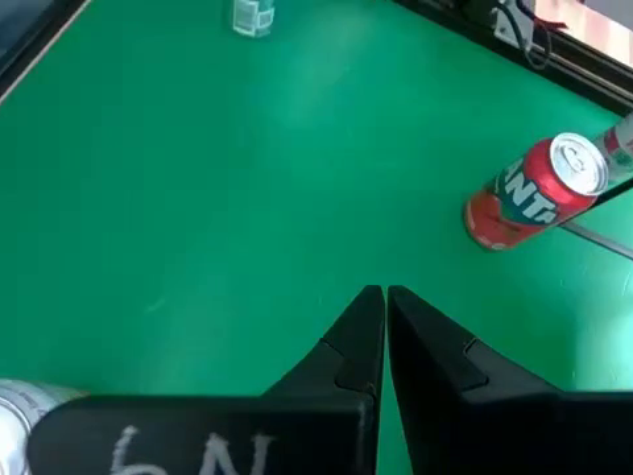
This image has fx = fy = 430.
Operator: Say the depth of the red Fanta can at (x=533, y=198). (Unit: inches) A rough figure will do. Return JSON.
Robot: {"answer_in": 13}
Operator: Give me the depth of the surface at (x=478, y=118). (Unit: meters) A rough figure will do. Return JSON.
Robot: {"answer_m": 0.47}
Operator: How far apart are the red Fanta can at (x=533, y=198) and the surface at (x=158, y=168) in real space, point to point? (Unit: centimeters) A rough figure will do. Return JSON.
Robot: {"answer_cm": 31}
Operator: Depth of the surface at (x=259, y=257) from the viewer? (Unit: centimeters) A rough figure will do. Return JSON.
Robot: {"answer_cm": 36}
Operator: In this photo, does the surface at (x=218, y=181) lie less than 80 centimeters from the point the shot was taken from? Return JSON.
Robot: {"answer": true}
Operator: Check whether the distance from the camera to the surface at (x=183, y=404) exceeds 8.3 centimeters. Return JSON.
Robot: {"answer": false}
